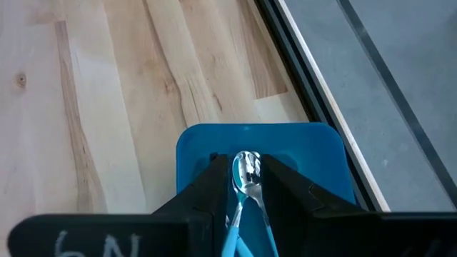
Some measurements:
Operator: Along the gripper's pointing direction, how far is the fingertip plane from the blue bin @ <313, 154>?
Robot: 76 mm more.
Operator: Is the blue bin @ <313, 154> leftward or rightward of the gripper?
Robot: Confirmed: right.
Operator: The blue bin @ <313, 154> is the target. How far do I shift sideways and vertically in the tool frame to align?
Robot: The gripper should go 61 mm right and 33 mm down.
